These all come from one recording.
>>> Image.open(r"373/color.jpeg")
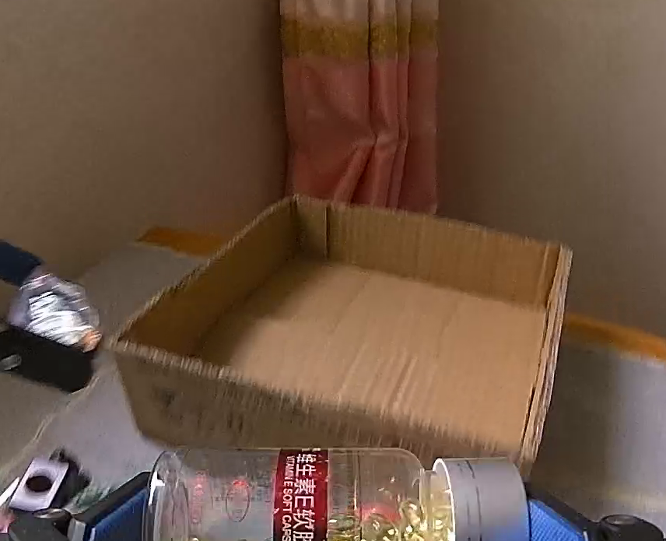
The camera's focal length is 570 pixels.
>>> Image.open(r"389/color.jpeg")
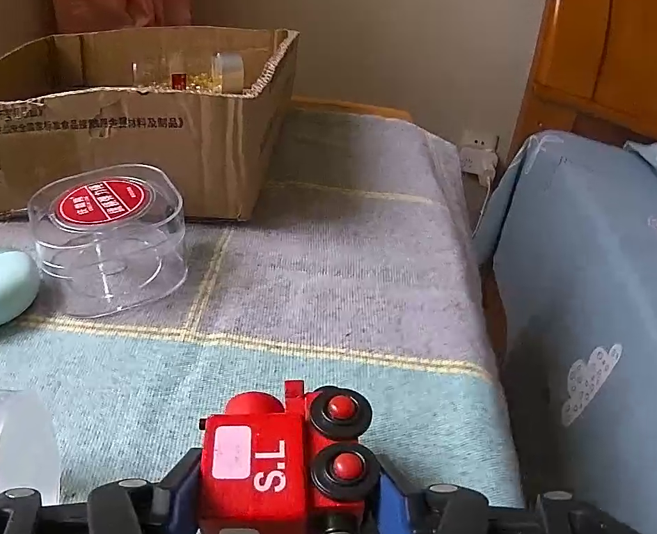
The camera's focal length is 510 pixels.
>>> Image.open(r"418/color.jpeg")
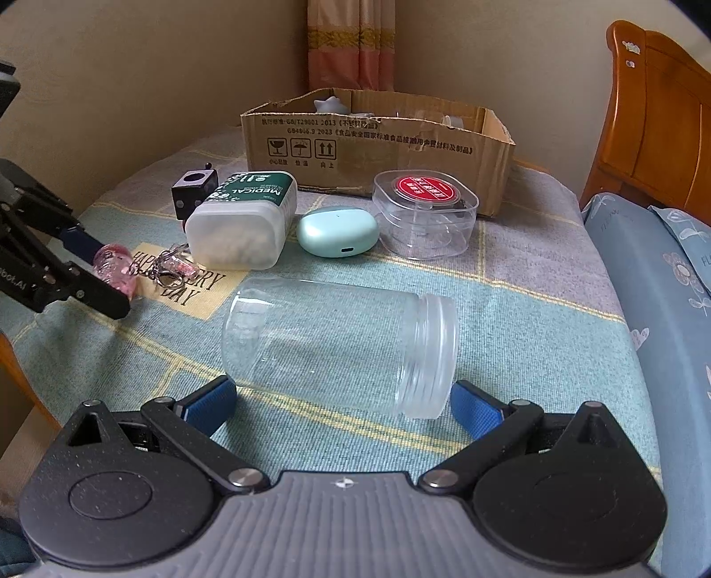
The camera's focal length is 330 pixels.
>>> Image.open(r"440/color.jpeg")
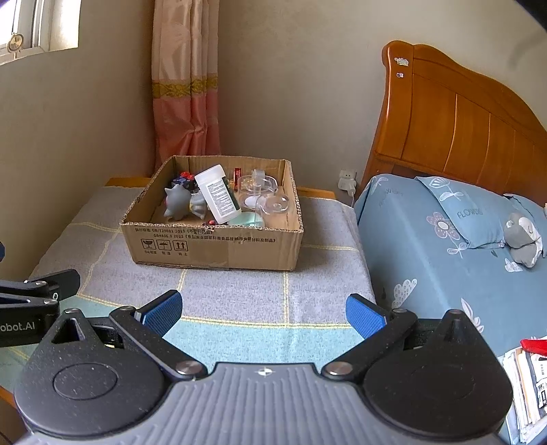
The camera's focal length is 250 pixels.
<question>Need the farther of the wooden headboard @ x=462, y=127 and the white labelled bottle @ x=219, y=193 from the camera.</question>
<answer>The wooden headboard.</answer>
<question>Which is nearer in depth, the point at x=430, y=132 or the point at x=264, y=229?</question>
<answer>The point at x=264, y=229.</answer>
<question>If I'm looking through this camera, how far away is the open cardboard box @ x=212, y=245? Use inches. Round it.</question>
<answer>13 in.</answer>
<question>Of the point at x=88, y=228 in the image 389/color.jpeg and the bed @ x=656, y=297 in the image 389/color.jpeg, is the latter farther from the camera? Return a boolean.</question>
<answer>True</answer>
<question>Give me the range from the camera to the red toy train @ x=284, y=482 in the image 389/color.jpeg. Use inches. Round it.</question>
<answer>4 in.</answer>
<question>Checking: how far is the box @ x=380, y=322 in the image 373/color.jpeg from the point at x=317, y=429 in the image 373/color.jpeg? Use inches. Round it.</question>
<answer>7 in.</answer>
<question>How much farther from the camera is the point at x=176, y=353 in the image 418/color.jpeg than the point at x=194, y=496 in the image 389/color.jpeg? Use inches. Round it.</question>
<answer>2 in.</answer>
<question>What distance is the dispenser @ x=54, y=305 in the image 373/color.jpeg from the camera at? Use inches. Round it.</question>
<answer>8 in.</answer>
